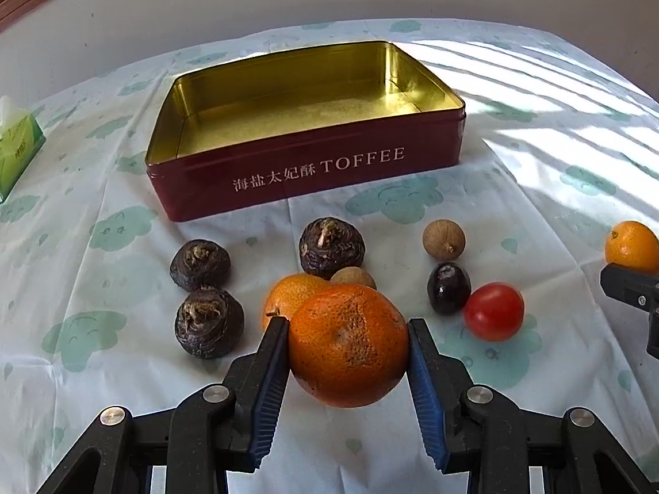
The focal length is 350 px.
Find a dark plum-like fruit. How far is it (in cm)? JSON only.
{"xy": [448, 287], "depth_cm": 17.3}
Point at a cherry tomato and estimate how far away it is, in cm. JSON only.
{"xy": [494, 311], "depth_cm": 15.6}
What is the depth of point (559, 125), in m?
0.320
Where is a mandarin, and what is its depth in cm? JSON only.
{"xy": [348, 344], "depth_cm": 10.0}
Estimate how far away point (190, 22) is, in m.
0.600
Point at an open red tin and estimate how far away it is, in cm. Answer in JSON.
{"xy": [310, 173], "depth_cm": 24.0}
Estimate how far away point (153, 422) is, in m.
0.068
